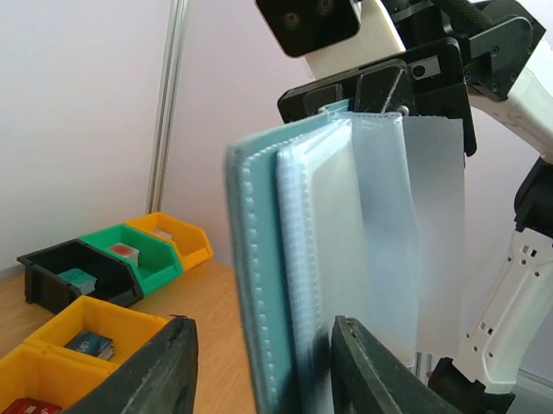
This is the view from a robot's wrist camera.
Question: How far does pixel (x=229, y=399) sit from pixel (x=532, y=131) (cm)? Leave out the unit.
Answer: 49.7

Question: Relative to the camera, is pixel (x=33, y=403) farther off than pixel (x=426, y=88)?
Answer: Yes.

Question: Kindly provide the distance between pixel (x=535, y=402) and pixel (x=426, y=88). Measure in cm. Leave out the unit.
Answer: 74.2

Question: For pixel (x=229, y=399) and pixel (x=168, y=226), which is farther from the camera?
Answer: pixel (x=168, y=226)

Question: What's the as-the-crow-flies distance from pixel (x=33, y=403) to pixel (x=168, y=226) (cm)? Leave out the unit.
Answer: 50.8

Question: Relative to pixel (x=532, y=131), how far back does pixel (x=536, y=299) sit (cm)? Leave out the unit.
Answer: 8.3

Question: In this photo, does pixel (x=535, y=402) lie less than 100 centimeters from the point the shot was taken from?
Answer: Yes.

